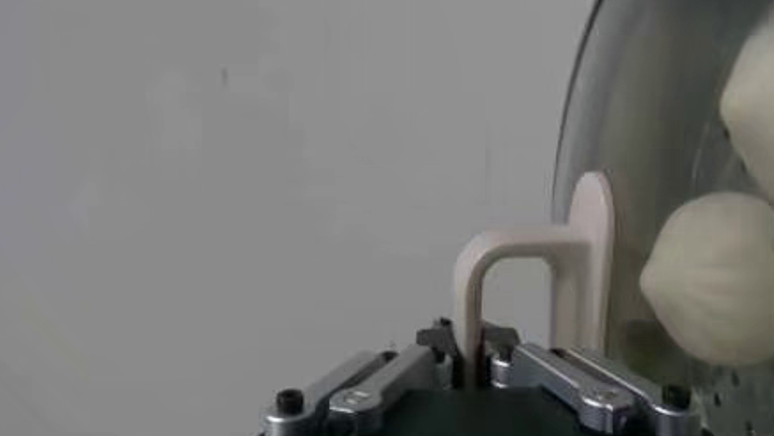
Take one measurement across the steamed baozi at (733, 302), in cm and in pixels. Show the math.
Real size ≈ 7.2 cm
Edge pixels: (685, 205), (763, 360)
Apparent size = √((763 − 685)² + (360 − 205)²) = 174 px
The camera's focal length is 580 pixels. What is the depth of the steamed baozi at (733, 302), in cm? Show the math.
Distance from the camera = focal length × real size / apparent size = 580 × 7.2 / 174 = 24.0 cm
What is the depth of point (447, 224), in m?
0.49
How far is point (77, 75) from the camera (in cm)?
47.7
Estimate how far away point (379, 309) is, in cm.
49.5
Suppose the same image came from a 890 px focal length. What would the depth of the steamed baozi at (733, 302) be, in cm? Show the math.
Distance from the camera = focal length × real size / apparent size = 890 × 7.2 / 174 = 36.8 cm
